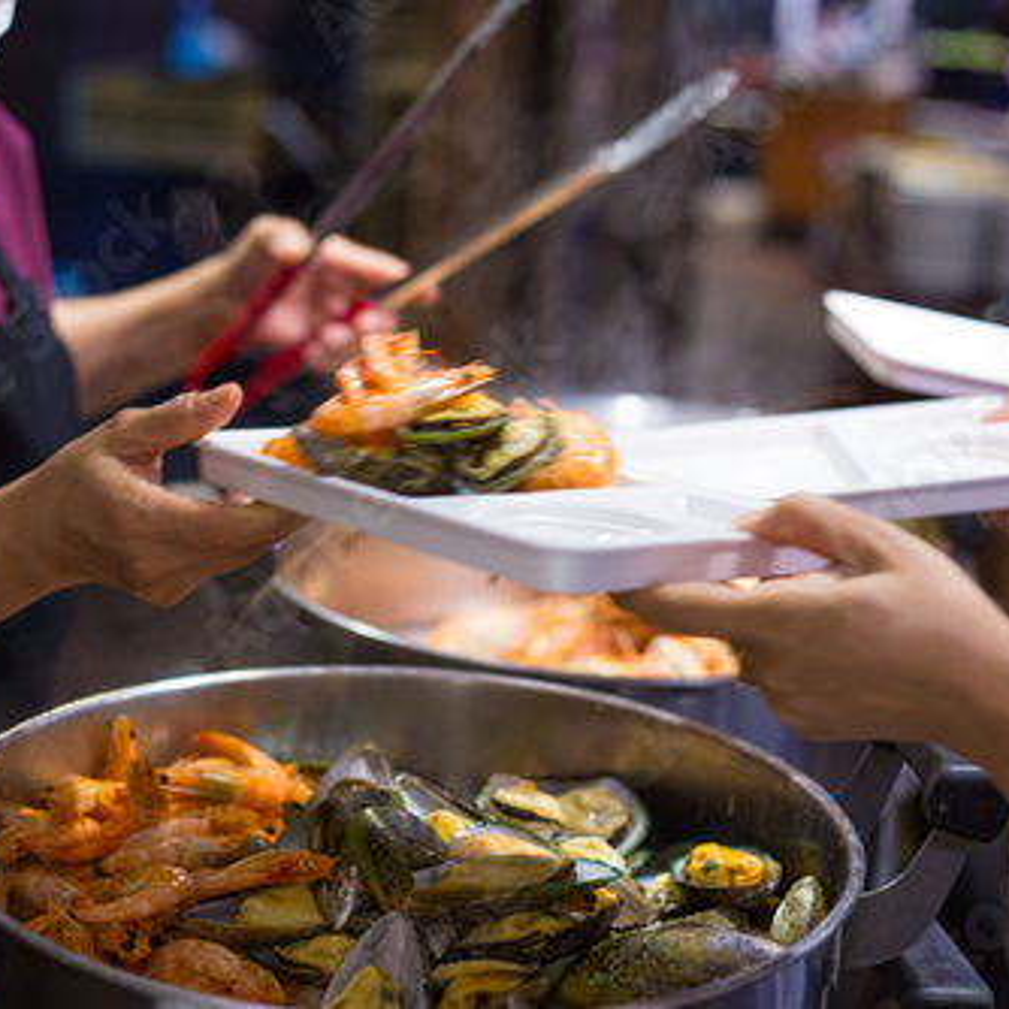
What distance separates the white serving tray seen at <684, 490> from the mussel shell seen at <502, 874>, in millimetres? 181mm.
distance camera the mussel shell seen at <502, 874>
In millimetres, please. 879mm.
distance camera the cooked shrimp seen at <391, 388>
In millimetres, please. 972mm.
